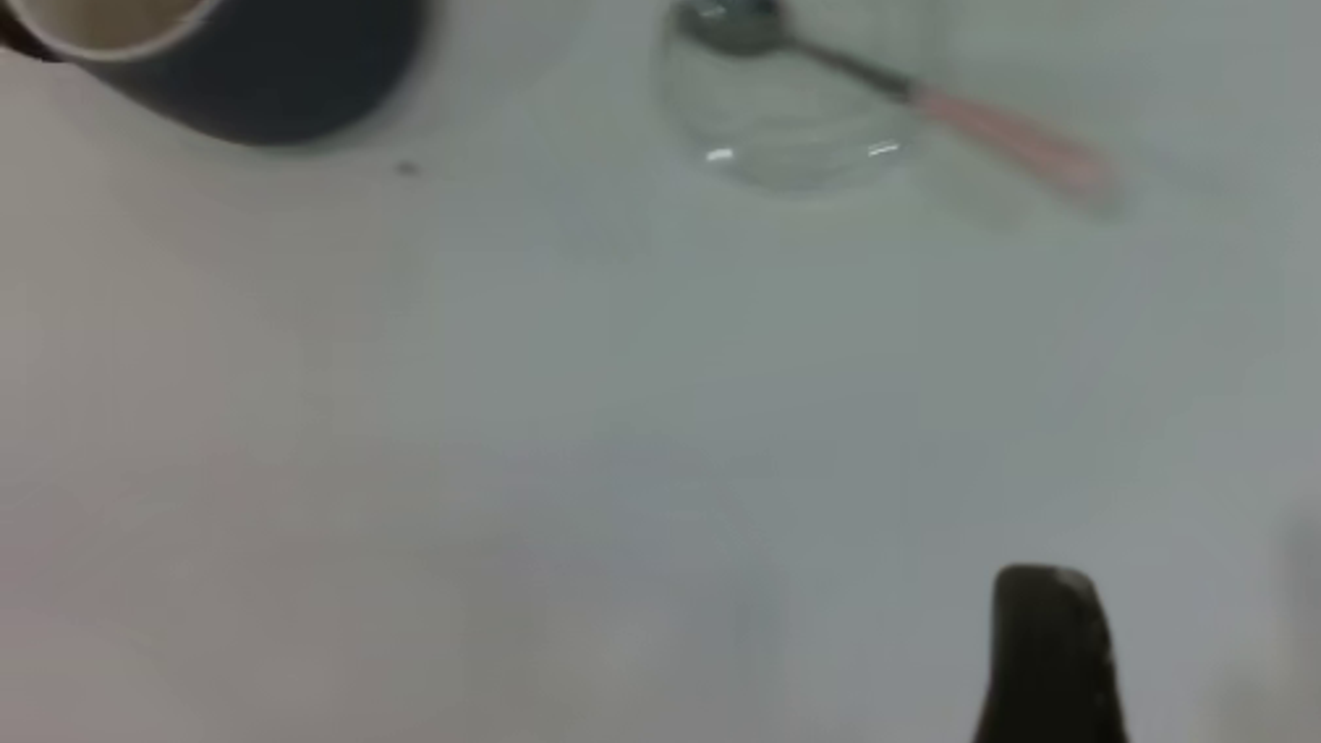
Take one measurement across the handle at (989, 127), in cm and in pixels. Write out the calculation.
Real span ≈ 6.0 cm
Endpoints: (919, 92), (1113, 189)
Span in pixels = √((1113 - 919)² + (189 - 92)²) = 217 px
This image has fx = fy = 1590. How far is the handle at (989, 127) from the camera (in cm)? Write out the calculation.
Distance = focal length · real span / span in pixels = 1590 · 6.0 / 217 = 44.0 cm
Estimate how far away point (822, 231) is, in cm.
44.5
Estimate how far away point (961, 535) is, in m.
0.422
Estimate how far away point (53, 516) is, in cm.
49.9
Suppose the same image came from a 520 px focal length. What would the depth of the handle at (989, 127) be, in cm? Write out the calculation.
Distance = focal length · real span / span in pixels = 520 · 6.0 / 217 = 14.4 cm
